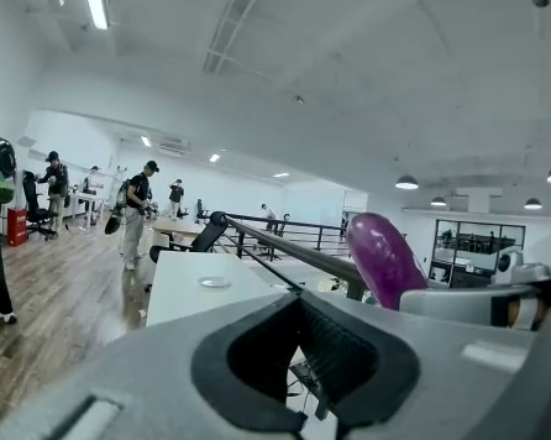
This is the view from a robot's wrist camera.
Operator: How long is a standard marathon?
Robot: A standard marathon is about 42.2 kilometres long.
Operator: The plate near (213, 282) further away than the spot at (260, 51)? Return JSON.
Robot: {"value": false}
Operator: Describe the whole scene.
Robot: This is a large white room with a high ceiling, hanging lamps and white tables. Several people in dark tops and caps stand around on the left and in the back. In the foreground is grey and black equipment, with a glossy purple object to the right and a dark railing behind it.
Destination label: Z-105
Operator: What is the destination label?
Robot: The destination label is Z-105.
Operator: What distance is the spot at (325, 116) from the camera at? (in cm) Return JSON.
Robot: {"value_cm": 377}
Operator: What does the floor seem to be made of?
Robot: Wood or wood-look planks.
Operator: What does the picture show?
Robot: A gripper's view of a bright, open room with a shiny purple object held near its edge and several people standing in the background.
